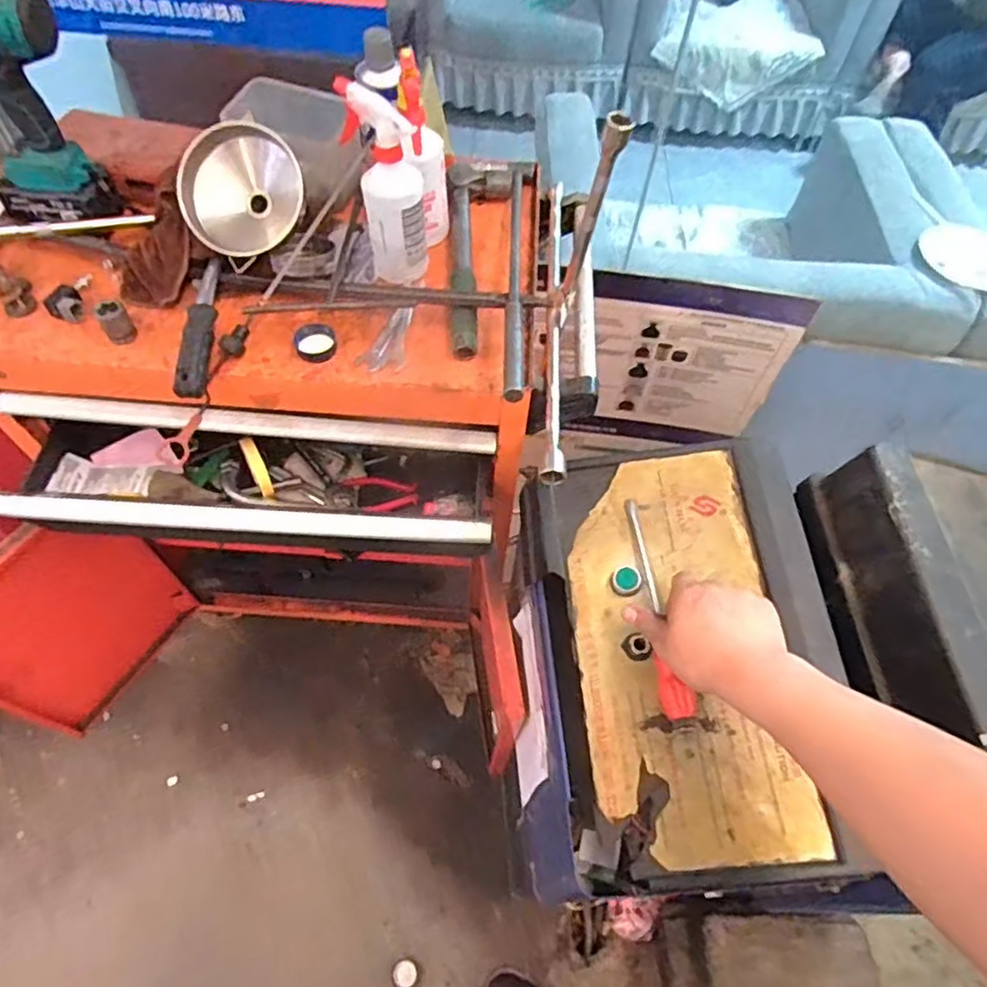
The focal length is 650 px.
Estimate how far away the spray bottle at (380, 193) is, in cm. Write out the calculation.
Edges: (368, 88), (398, 285)
True size ~ 23.1 cm
Size in pixels = sqrt((398 - 368)**2 + (285 - 88)**2) = 199 px
Depth = focal length * true size / size in pixels = 650 * 23.1 / 199 = 75.5 cm
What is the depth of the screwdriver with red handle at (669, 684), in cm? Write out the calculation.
Edges: (634, 501), (674, 723)
True size ~ 23.0 cm
Size in pixels = sqrt((674 - 634)**2 + (723 - 501)**2) = 226 px
Depth = focal length * true size / size in pixels = 650 * 23.0 / 226 = 66.2 cm
